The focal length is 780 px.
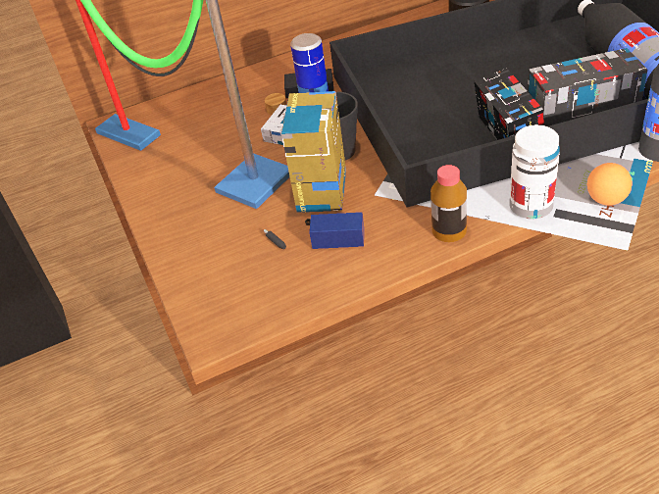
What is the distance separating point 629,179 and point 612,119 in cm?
12.9

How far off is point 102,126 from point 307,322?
619 mm

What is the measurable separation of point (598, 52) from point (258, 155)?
24.81 inches

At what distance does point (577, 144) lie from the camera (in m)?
1.204

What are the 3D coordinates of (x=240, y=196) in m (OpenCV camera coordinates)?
(-0.140, -0.080, 1.235)

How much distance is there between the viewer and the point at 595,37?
1371 mm

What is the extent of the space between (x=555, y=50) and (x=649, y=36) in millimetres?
196

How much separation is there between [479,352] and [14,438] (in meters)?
1.252

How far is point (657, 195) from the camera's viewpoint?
243.2 cm

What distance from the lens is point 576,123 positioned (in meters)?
1.175

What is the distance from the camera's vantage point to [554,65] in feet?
4.108

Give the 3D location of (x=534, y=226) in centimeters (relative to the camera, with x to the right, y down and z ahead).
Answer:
(29.7, -2.9, 113.0)

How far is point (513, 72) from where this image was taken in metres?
1.414

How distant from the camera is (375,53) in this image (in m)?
1.457

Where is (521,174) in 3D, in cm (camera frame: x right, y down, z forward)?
(26.7, -10.0, 108.8)

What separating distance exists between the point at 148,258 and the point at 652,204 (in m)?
1.773

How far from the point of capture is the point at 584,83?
3.968 ft

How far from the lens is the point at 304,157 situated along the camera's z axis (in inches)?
44.68
